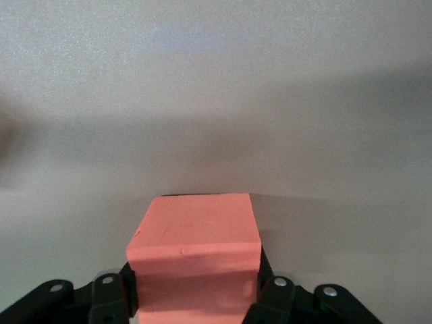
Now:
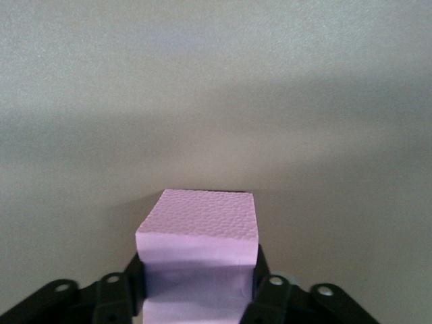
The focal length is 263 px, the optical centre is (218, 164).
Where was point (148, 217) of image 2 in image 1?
moved
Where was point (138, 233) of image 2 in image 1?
moved
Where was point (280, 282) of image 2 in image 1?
on the gripper
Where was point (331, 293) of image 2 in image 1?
on the gripper
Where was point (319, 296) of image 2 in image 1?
on the gripper
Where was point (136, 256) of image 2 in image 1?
on the gripper
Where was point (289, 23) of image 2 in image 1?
out of view
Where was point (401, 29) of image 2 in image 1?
out of view
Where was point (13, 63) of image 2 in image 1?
out of view
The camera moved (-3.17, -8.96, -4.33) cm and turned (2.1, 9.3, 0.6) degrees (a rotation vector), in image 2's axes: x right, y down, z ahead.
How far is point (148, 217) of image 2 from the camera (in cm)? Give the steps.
In image 1: it moved, so can't triangulate
Depth by eye ≈ 13.9 cm
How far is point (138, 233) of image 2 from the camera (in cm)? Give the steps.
In image 1: it moved, so can't triangulate
Depth by eye ≈ 12.4 cm
